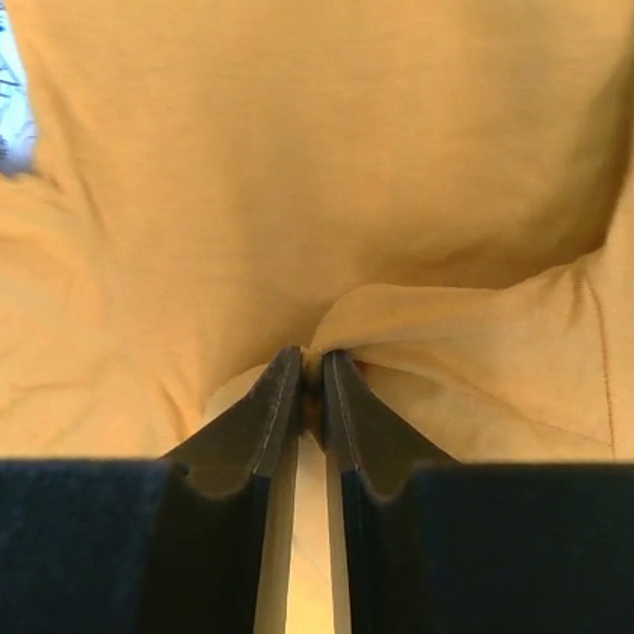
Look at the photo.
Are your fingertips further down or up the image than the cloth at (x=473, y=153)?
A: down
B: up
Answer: A: down
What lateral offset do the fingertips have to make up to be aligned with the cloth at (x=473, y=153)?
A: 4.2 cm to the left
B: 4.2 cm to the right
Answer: B: 4.2 cm to the right
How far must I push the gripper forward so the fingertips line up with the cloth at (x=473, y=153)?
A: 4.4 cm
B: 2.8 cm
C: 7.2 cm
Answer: A: 4.4 cm
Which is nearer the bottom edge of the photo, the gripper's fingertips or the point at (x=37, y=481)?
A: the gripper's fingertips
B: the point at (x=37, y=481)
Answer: B: the point at (x=37, y=481)
